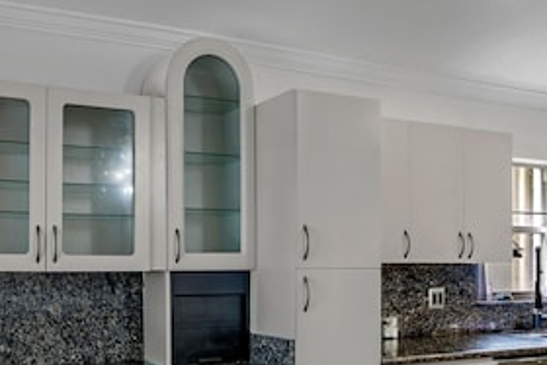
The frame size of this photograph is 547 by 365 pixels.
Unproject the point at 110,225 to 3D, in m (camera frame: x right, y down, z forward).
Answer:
(-0.75, 0.20, 2.78)

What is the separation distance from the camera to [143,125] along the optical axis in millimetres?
2871

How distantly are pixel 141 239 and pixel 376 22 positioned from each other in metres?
1.79

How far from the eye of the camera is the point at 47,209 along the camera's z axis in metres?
2.58

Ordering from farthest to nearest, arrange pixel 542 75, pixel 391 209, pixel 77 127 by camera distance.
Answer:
1. pixel 542 75
2. pixel 391 209
3. pixel 77 127

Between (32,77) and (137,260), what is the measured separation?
1.03m

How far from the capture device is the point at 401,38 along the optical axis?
12.7ft

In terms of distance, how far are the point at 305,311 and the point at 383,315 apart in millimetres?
1237

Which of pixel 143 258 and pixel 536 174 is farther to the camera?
pixel 536 174

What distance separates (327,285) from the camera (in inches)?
117

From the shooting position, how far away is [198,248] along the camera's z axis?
2970mm

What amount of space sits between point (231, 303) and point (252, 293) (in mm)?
159

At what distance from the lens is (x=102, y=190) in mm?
2793

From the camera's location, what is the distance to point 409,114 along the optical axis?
4.35m

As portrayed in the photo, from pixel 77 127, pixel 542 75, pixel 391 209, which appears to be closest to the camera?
pixel 77 127

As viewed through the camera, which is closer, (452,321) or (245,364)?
(245,364)

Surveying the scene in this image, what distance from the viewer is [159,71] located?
3.03 meters

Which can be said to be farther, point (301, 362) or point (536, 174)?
point (536, 174)

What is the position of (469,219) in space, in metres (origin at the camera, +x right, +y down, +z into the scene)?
(1.15, 0.25, 4.05)

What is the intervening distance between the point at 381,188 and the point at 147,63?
141cm

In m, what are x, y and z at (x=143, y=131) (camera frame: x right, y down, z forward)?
(-0.61, -0.23, 2.87)

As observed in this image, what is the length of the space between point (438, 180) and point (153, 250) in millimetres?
1898

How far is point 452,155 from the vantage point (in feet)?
13.2
